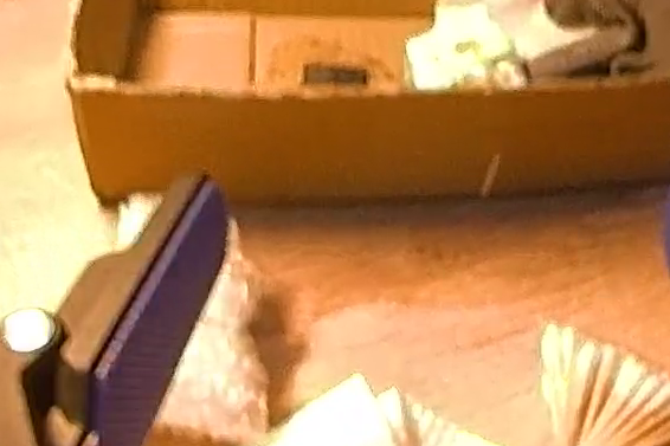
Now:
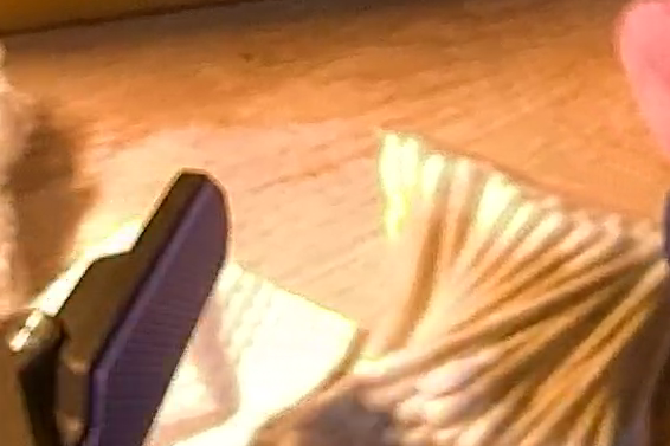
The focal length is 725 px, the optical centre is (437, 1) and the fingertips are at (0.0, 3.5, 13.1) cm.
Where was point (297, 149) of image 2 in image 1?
[465, 326]
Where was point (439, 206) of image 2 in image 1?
[591, 377]
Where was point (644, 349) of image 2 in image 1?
out of view
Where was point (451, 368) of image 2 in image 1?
out of view
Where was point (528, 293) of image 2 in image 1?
[650, 436]
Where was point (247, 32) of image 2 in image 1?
[420, 229]
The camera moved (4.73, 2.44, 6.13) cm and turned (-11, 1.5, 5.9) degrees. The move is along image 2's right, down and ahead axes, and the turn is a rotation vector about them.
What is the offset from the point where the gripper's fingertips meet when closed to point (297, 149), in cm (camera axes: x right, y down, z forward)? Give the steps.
In image 1: (465, 326)
Lens distortion: large, but it has little effect on this depth
Corrected for the turn = (465, 326) rotated by (11, -1.5, -5.9) degrees = (469, 167)
Parallax in x = 469 − 297 = 172 px
Pixels from centre = 469 − 437 = 32 px
Depth = (focal length × move right − pixels from centre × move ahead) ÷ parallax = (725 × 4.73 − 32 × 6.13) ÷ 172 = (3429.25 − 196.16) ÷ 172 = 3233.09 ÷ 172 = 18.8 cm
Right of the camera ≈ -3.7 cm
Down from the camera ≈ 4.0 cm
From the fingertips = (right, down, depth) − fingertips = (-3.7, 4.0, 18.8) − (0.0, 3.5, 13.1) = (-3.7, 0.5, 5.7) cm
Would closing now pinch that exact spot? no
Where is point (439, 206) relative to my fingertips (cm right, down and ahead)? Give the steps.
In image 1: (591, 377)
Lens distortion: too large to triangulate
Depth by eye ≈ 14.0 cm
Right of the camera = (x − centre x) × depth ÷ focal length = (439 − 437) × 14.0 ÷ 725 = 0.0 cm
Down from the camera = (y − centre y) × depth ÷ focal length = (206 − 1) × 14.0 ÷ 725 = 4.0 cm
From the fingertips = (right, down, depth) − fingertips = (0.0, 4.0, 14.0) − (0.0, 3.5, 13.1) = (0.0, 0.5, 0.9) cm
Would closing now pinch that exact spot? maybe
